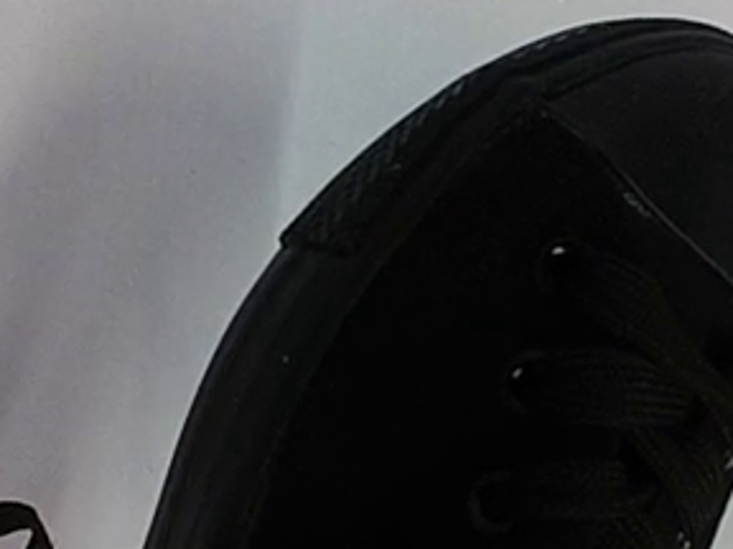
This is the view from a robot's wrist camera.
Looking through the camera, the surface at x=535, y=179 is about 113 millimeters away.
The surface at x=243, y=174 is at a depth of 343 millimeters.
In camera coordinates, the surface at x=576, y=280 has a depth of 113 millimeters.
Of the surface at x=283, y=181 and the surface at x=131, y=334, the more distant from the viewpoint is the surface at x=283, y=181.
